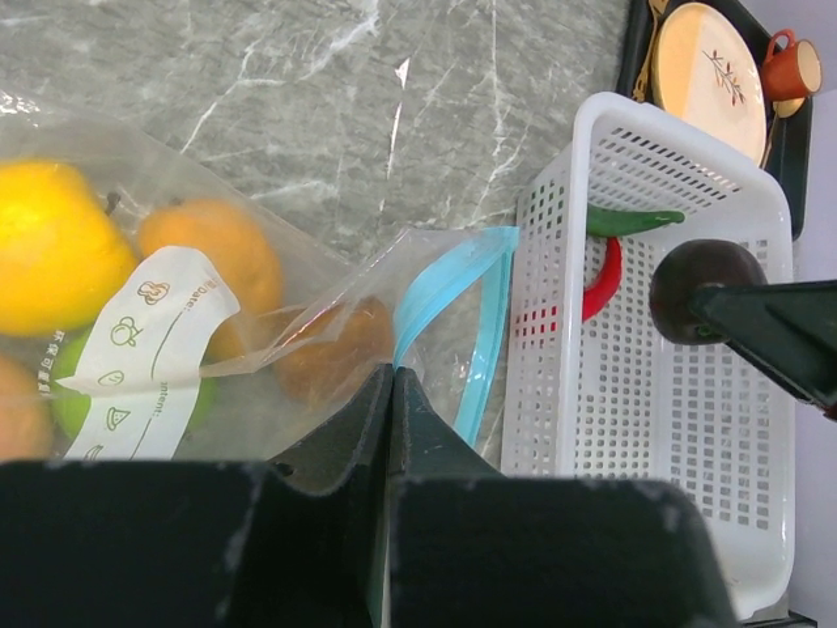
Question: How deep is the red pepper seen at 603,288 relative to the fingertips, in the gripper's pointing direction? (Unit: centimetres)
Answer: 21.6 cm

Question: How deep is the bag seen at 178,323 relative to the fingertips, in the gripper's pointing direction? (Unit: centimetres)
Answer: 6.2 cm

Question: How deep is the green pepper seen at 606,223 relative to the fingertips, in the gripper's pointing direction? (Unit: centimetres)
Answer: 25.9 cm

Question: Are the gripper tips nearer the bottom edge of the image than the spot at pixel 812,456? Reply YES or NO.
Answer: NO

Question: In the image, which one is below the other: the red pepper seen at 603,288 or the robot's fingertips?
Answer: the robot's fingertips

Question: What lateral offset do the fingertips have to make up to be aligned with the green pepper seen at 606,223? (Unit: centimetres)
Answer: right 16.4 cm

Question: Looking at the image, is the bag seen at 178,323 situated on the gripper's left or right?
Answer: left

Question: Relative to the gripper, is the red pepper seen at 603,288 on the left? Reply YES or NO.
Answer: NO

